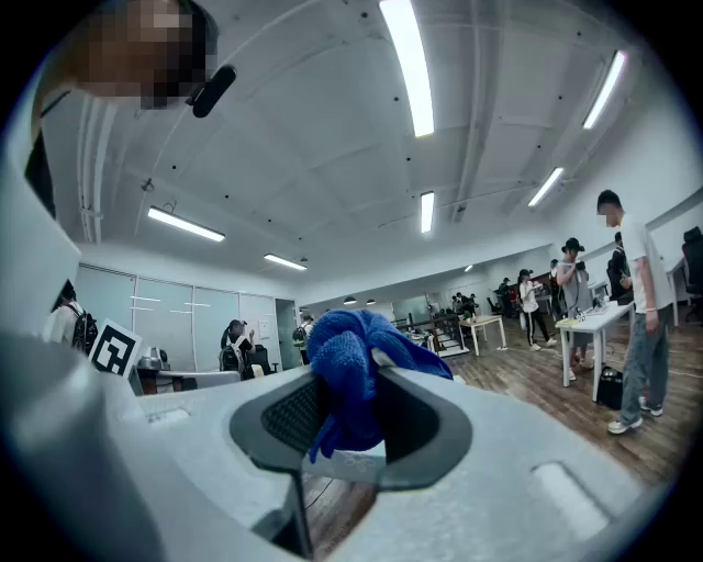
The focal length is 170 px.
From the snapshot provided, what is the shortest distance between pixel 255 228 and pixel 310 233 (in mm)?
1337

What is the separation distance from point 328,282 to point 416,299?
10.704 feet

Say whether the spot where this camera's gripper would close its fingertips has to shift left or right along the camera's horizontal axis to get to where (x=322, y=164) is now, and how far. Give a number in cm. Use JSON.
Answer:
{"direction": "left", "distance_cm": 47.4}

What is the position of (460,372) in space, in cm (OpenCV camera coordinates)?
(196.4, 163.5, 248.1)

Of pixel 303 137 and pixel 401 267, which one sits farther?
pixel 401 267

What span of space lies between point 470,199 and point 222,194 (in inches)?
174.40

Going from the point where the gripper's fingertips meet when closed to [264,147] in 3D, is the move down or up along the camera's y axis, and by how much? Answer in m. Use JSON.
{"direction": "up", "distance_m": 1.971}

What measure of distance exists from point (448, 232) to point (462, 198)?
1.145 m

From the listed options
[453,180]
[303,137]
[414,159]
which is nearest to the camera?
[303,137]

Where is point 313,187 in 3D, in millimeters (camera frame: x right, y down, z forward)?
(-705, -1729, 2703)

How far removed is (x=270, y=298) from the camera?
434.0cm

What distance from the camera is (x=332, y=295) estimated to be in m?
5.003

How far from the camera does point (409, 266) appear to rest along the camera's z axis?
4314 mm

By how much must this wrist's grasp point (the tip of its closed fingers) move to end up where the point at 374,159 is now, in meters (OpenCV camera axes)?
(0.350, -2.039, 2.189)

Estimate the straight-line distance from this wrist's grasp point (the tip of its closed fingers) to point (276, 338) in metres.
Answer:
4.735

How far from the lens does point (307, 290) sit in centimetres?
534.8

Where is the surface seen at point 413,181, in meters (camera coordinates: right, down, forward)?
(1.160, -1.934, 2.769)

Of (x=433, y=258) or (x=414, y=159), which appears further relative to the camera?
(x=433, y=258)

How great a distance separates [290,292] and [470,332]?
19.500ft

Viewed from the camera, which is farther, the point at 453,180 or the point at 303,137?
the point at 453,180

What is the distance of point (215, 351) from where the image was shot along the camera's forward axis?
259.1cm

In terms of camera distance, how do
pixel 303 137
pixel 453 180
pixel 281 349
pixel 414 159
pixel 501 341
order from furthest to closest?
1. pixel 281 349
2. pixel 501 341
3. pixel 453 180
4. pixel 414 159
5. pixel 303 137

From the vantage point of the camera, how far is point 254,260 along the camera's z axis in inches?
159.66

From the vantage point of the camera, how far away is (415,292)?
230.46 inches

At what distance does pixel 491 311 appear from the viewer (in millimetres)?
4756

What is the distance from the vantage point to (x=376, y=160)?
2.316 metres

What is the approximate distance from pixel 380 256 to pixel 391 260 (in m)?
0.342
